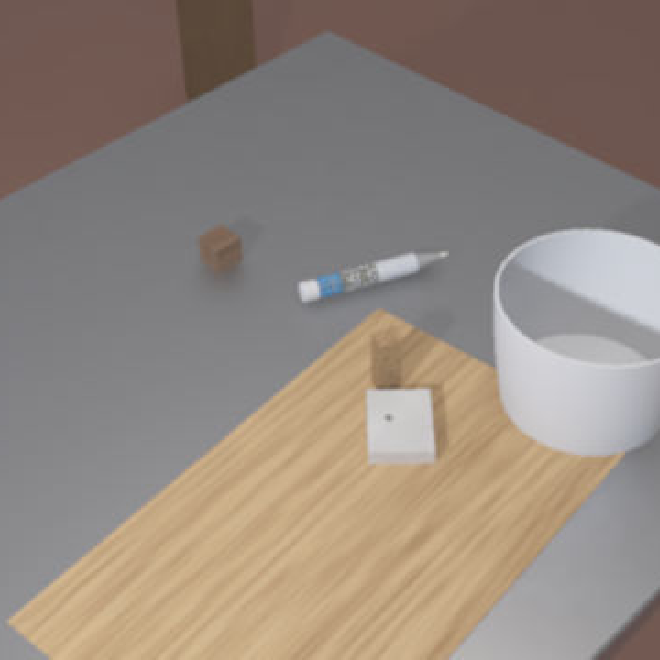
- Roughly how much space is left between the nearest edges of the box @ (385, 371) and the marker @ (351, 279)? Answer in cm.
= 10.2
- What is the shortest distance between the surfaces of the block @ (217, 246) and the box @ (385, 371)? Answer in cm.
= 18.3
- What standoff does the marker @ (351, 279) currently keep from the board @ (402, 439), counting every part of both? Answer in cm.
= 12.1
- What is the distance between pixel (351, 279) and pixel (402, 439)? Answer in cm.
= 18.3
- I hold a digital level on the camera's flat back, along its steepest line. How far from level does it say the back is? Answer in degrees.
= 48
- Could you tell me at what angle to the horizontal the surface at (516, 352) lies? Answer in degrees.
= 86
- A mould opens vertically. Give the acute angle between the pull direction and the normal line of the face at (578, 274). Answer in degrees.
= 84
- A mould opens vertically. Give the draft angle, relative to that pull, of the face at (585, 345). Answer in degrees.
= 89
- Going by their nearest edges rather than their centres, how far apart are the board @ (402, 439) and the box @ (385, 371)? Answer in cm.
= 0.7
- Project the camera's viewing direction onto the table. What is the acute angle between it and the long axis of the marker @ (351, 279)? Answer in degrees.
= 69
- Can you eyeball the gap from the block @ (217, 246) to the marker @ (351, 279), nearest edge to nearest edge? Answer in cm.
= 6.7
